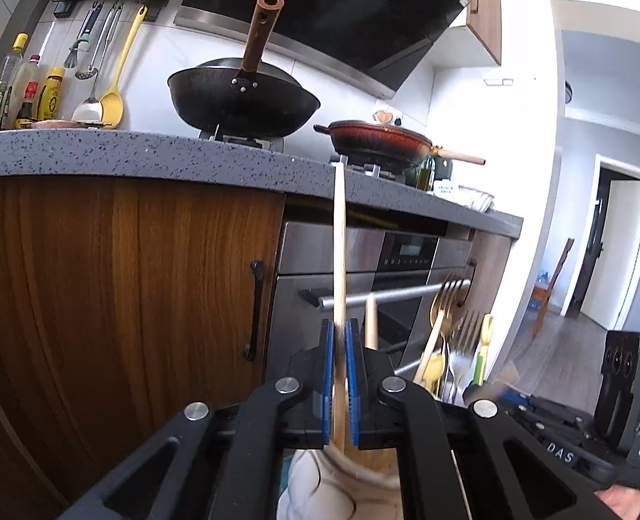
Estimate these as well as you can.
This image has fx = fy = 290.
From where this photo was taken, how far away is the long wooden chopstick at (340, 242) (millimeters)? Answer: ~152 millimeters
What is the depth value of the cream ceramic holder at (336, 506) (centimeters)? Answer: ~10.5 centimeters
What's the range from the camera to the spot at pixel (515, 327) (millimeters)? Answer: ~1103 millimeters
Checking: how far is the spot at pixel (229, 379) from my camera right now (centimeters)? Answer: ~39.8 centimeters
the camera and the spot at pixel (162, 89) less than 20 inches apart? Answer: No
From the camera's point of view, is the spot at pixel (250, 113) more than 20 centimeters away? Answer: Yes
